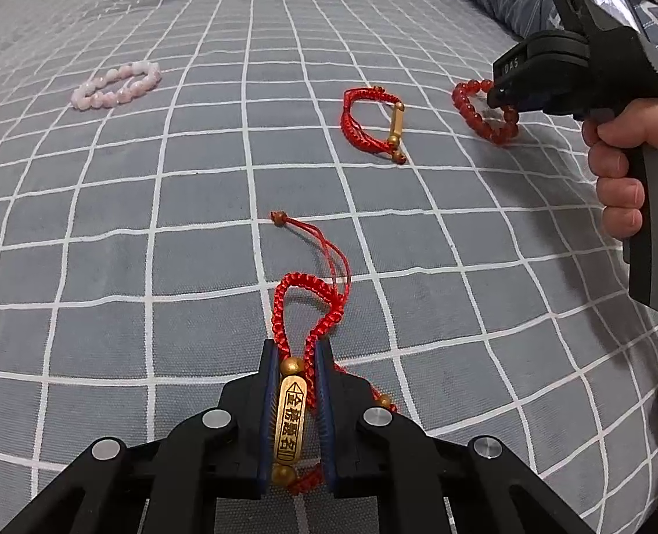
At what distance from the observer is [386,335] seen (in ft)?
0.476

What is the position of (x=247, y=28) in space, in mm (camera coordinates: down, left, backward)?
(-273, 86, -333)

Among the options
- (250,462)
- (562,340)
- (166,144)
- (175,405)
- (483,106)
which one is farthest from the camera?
(483,106)

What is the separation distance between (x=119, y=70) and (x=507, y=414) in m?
0.361

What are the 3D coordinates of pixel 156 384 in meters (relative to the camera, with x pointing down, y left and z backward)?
(0.044, 0.063, -0.116)

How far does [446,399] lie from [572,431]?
7.4cm

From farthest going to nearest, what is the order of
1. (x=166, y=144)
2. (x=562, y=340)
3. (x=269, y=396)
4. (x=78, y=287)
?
(x=166, y=144) → (x=562, y=340) → (x=78, y=287) → (x=269, y=396)

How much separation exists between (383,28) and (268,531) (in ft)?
1.674

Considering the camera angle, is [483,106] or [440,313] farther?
[483,106]

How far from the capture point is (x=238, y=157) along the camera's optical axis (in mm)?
190

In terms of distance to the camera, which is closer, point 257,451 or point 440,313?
point 257,451

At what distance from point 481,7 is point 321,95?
74.8 cm

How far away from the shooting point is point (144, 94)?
0.222 meters

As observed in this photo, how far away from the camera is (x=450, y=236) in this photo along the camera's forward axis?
0.184m

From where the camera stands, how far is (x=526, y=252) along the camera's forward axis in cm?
19.0

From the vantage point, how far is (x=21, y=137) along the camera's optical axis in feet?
0.595

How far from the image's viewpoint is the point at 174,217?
16.1 cm

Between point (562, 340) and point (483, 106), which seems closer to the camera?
point (562, 340)

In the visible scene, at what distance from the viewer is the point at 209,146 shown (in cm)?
19.2

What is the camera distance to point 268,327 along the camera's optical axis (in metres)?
0.138

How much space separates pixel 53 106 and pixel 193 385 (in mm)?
267

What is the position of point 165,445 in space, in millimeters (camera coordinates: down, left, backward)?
(37, 33, -61)

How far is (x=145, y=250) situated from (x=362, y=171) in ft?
0.407
